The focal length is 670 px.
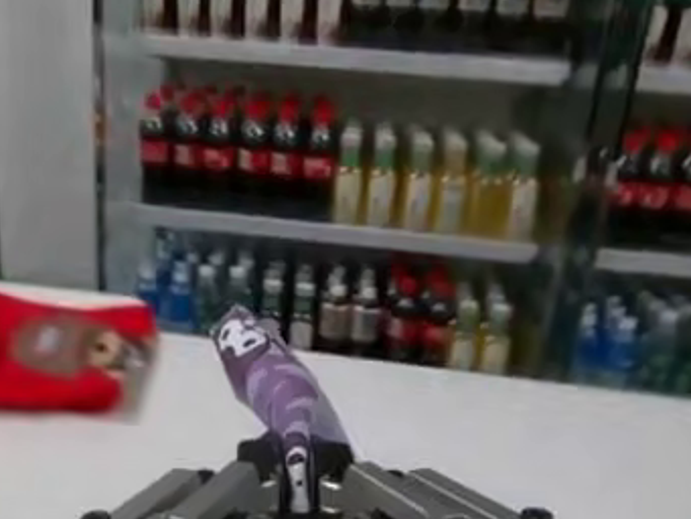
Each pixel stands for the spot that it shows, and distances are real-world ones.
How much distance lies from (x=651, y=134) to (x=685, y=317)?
39.9 cm

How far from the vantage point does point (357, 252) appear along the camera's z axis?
5.607 ft

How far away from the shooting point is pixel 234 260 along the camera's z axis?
1.593 metres

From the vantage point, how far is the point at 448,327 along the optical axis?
4.993 ft

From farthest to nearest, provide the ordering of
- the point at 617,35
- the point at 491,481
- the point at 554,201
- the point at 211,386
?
the point at 554,201 → the point at 617,35 → the point at 211,386 → the point at 491,481

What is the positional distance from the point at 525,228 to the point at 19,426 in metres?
1.172

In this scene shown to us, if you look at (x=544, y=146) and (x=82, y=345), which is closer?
(x=82, y=345)

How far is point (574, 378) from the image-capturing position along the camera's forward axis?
1.547 metres

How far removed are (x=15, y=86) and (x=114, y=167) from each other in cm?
88.0

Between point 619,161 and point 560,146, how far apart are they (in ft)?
0.387

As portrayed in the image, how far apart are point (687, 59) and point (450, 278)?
641 millimetres

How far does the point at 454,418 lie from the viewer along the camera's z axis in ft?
1.971

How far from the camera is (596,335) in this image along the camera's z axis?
1.531m

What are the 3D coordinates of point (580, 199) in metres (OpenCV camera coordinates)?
(0.438, -0.111, 1.344)

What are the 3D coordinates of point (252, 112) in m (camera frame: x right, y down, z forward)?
(-0.206, -0.316, 1.445)

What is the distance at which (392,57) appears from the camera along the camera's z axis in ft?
4.460

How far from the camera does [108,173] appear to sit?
54.11 inches

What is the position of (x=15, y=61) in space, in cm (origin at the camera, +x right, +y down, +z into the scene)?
(-102.5, -61.5, 197.7)

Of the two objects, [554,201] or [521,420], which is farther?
[554,201]

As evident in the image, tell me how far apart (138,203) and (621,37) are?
39.17 inches

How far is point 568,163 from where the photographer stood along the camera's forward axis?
1363 millimetres

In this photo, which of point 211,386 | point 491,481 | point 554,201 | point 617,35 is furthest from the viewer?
point 554,201

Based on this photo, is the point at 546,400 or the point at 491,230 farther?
the point at 491,230
